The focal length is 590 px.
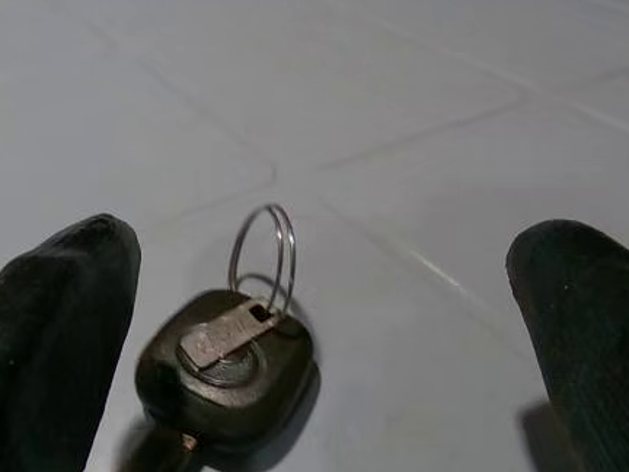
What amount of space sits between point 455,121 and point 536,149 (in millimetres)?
30

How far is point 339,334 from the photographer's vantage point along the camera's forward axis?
0.451 feet

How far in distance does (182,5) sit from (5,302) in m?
0.27

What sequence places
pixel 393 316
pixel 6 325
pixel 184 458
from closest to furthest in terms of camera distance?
1. pixel 6 325
2. pixel 184 458
3. pixel 393 316

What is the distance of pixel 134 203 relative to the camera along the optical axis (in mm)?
171

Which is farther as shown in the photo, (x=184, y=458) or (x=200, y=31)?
(x=200, y=31)

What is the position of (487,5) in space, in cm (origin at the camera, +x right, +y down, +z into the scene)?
(8.8, -11.9, 30.5)

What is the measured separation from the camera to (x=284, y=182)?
0.597ft

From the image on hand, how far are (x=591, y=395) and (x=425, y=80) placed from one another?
178 mm

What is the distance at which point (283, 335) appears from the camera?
4.83 inches

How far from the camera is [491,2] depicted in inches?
12.15

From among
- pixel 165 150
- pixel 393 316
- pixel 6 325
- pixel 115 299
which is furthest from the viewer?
pixel 165 150

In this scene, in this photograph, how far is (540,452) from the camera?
11.9cm

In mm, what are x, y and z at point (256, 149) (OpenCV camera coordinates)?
(-20, -29, 196)

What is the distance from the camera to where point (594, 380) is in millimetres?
79

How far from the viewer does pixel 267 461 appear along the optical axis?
4.46 inches

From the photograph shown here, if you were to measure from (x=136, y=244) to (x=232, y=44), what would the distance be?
0.18 m

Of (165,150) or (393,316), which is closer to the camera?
(393,316)

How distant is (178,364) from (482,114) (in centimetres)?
15.3

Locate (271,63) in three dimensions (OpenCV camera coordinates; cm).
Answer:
(-1.9, -7.3, 24.6)

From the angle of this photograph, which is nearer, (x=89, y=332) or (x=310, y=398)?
(x=89, y=332)

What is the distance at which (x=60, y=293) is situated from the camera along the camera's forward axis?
0.07m
